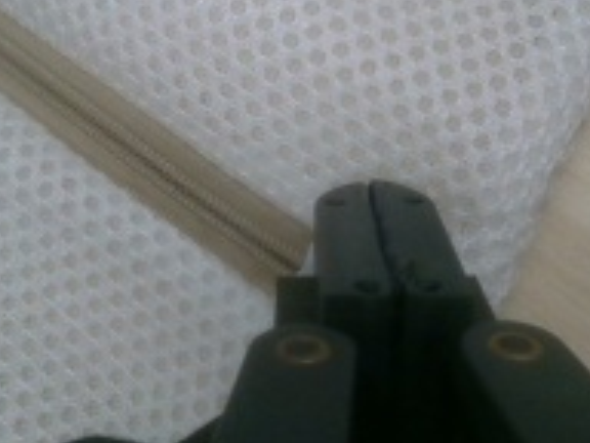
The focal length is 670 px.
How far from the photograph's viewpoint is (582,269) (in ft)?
0.336

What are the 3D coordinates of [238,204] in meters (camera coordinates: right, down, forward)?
(-0.008, -0.003, 0.098)

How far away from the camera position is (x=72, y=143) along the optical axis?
10.4 centimetres

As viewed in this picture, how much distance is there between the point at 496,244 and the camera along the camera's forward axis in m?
0.091

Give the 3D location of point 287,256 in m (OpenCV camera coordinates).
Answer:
(-0.001, 0.005, 0.096)

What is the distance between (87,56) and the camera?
10.5 cm

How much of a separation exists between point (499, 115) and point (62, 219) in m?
0.066

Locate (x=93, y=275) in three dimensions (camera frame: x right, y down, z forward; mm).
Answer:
(-30, 8, 100)

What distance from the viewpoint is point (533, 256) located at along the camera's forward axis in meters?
0.094

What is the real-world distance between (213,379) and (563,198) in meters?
0.057

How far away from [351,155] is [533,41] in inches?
1.41

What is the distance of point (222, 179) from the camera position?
0.099 m

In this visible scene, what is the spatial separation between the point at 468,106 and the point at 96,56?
58mm

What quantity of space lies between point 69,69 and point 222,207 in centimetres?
3.5

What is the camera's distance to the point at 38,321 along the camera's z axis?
100 mm

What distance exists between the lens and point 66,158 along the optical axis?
10.3cm

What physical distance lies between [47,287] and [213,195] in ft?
0.094

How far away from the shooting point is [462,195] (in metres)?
0.091
